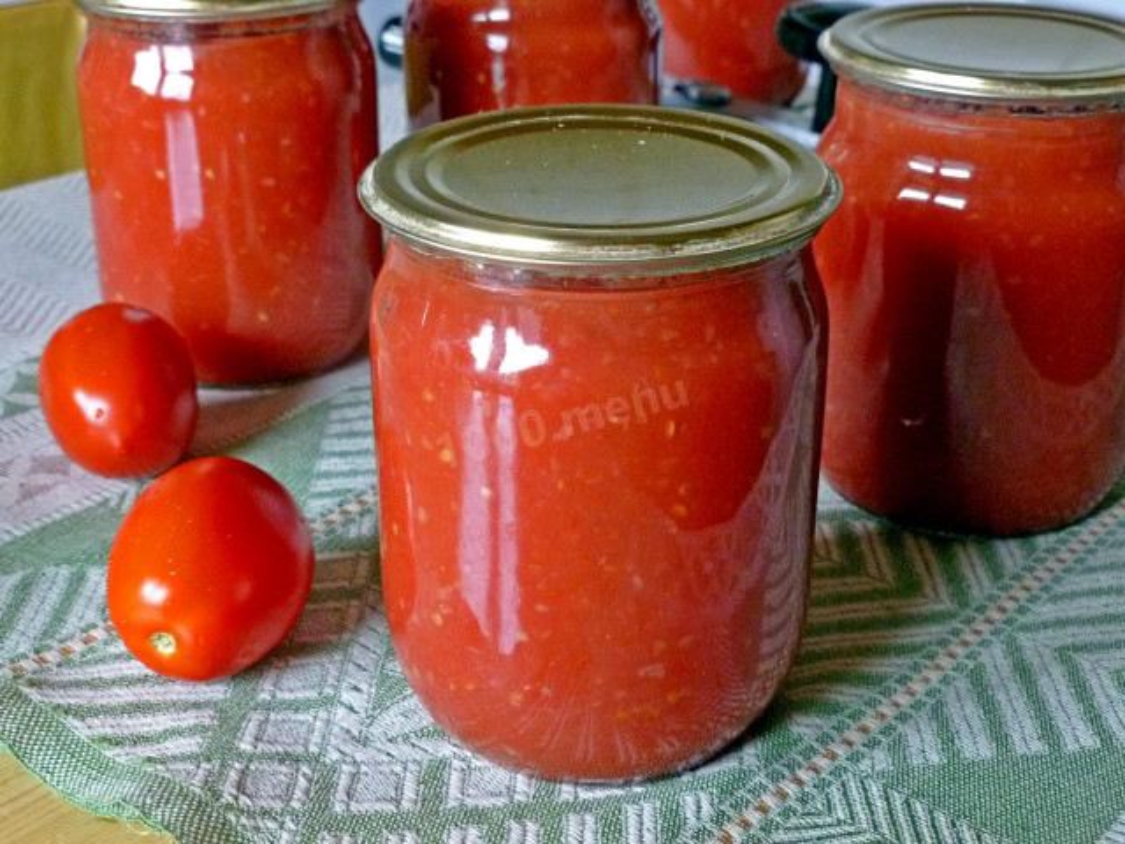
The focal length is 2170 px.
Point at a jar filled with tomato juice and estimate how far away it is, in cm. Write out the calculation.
Location: (598, 428)
Edge pixels: (593, 776), (598, 106)
Size in pixels = √((598 − 593)² + (776 − 106)²) = 670 px
Real size ≈ 12.5 cm
Distance from the camera = focal length × real size ÷ size in pixels = 2170 × 12.5 ÷ 670 = 40.5 cm
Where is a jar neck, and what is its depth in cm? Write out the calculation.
Location: (584, 273)
Edge pixels: (387, 259), (798, 259)
Size in pixels = 798 − 387 = 411 px
Real size ≈ 7.4 cm
Distance from the camera = focal length × real size ÷ size in pixels = 2170 × 7.4 ÷ 411 = 39.1 cm
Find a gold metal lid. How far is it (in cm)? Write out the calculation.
Location: (602, 187)
Edge pixels: (359, 183), (837, 190)
Size in pixels = √((837 − 359)² + (190 − 183)²) = 478 px
Real size ≈ 8.9 cm
Distance from the camera = focal length × real size ÷ size in pixels = 2170 × 8.9 ÷ 478 = 40.4 cm
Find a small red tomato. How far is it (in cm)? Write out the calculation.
Location: (210, 570)
Edge pixels: (160, 672), (257, 468)
Size in pixels = √((257 − 160)² + (672 − 468)²) = 226 px
Real size ≈ 4.7 cm
Distance from the camera = focal length × real size ÷ size in pixels = 2170 × 4.7 ÷ 226 = 45.1 cm
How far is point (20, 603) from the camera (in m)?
0.49
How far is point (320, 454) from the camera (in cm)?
55.8
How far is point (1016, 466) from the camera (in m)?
0.51
